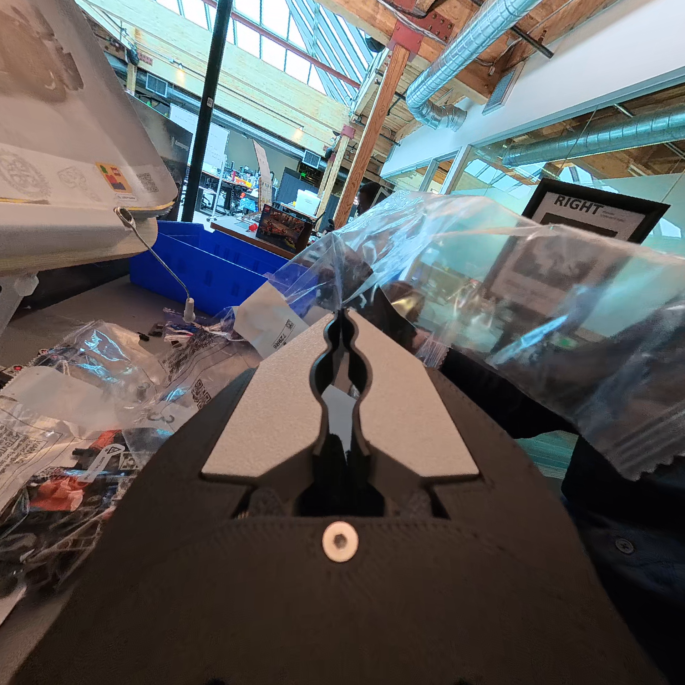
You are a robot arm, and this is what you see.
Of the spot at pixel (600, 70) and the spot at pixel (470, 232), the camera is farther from the spot at pixel (600, 70).
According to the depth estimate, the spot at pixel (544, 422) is 16.3 inches from the camera.
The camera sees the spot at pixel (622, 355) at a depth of 5.6 inches.
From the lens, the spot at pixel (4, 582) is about 5.6 inches away.
